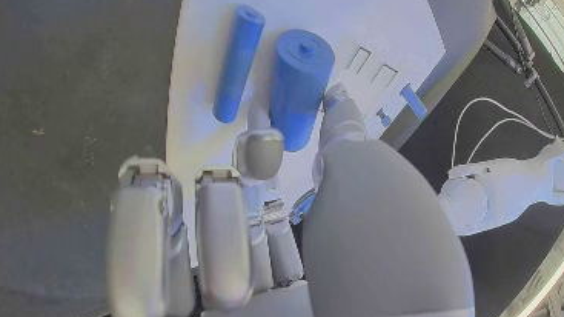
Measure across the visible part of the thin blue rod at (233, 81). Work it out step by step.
Real span ≈ 5.0 cm
Opposite edges: (224, 122), (251, 9)
Span in the image = √((251 − 224)² + (122 − 9)²) = 116 px
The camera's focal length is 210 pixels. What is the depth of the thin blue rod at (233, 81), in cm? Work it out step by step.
Depth = focal length × real span / span in the image = 210 × 5.0 / 116 = 9.1 cm
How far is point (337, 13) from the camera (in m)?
0.12
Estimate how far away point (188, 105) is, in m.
0.10
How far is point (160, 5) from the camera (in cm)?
6.4
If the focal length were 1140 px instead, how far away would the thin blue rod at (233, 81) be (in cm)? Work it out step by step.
Depth = focal length × real span / span in the image = 1140 × 5.0 / 116 = 49.1 cm
